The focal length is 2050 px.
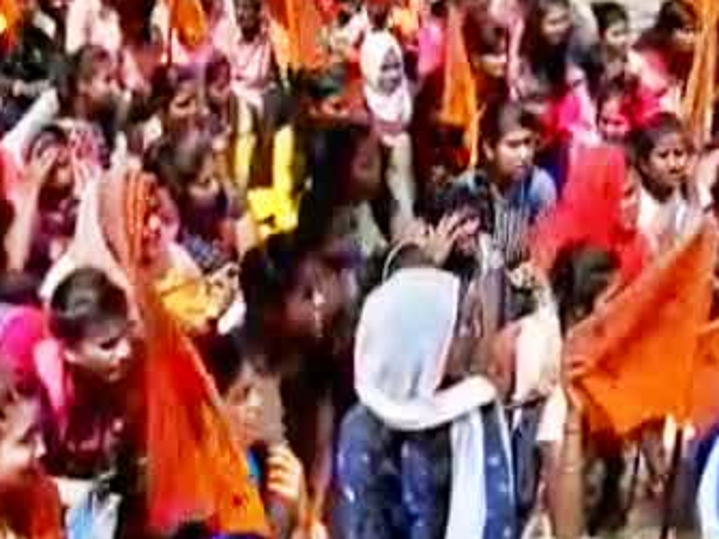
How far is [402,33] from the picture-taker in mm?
8700

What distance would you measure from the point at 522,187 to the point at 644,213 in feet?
1.42

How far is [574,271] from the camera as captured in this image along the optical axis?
4.92 meters

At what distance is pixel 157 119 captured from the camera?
668 centimetres

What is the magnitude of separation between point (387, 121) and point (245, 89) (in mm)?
1134

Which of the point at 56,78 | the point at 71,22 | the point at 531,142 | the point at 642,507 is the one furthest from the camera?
the point at 71,22

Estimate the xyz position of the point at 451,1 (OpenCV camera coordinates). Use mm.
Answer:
(368, -1073, 8156)

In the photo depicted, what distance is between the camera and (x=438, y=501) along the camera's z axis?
3907mm

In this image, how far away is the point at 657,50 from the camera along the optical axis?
8002 millimetres

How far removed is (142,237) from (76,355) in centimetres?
116

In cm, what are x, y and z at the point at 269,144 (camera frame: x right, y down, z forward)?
(-30, -41, 676)

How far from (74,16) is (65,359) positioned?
4.98 metres

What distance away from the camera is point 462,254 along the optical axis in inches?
195

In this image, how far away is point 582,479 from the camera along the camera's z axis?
4088 mm

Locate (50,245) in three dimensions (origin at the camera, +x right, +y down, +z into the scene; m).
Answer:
(-0.86, -0.07, 5.73)

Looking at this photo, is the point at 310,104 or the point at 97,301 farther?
the point at 310,104

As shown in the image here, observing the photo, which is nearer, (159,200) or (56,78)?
(159,200)

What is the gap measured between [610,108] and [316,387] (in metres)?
3.14

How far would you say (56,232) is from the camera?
19.1 ft

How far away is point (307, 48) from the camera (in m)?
8.74

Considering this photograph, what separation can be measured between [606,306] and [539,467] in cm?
39

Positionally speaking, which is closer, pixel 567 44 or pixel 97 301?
pixel 97 301

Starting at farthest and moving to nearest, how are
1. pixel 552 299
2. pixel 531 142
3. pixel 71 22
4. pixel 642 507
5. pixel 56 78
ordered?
1. pixel 71 22
2. pixel 56 78
3. pixel 531 142
4. pixel 552 299
5. pixel 642 507
